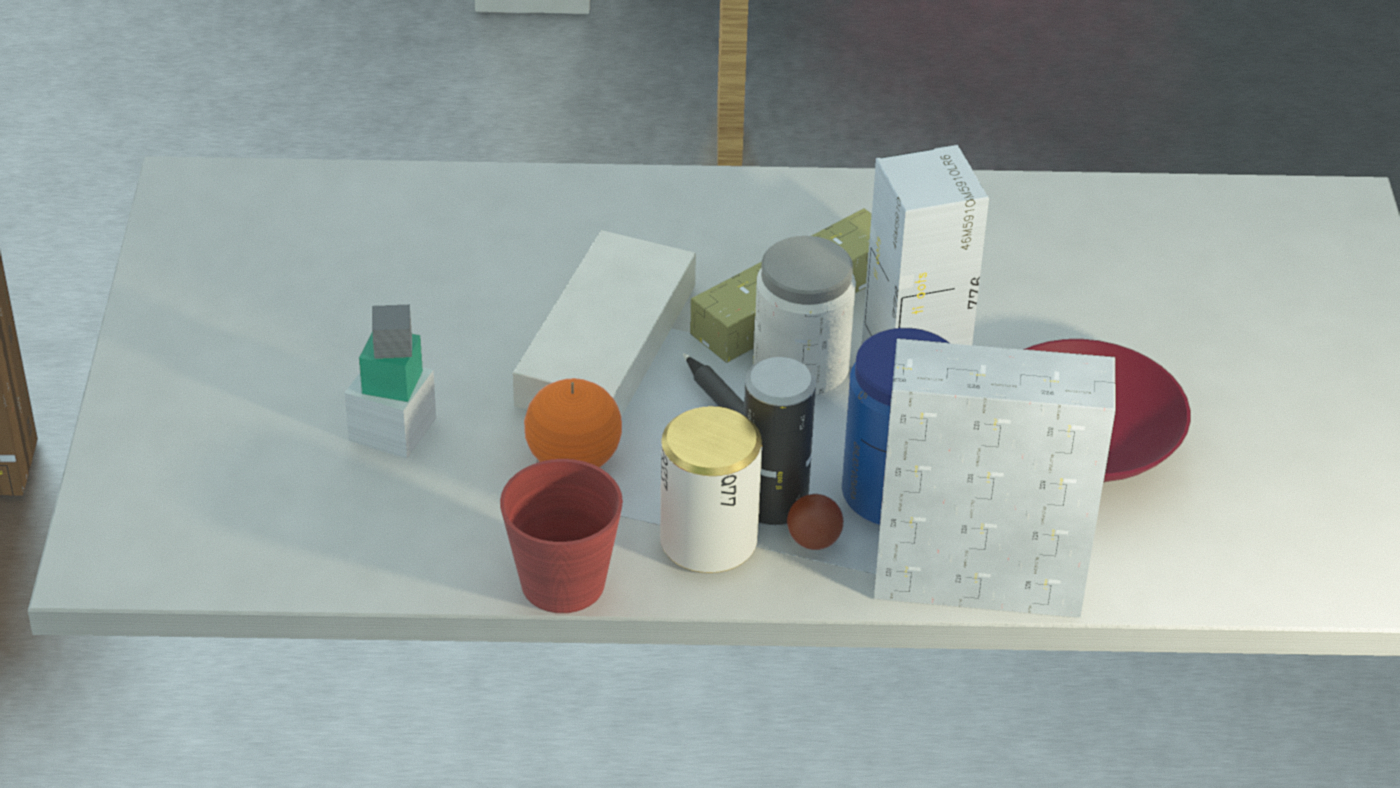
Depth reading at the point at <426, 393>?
Estimated at 2.13 m.
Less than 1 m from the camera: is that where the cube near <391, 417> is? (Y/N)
N
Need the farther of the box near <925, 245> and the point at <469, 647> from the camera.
The point at <469, 647>, it's more distant.
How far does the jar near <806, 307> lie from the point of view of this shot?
I'd estimate 2.13 m.
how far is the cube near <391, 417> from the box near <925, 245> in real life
~0.44 m
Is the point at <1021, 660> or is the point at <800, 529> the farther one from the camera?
It's the point at <1021, 660>.
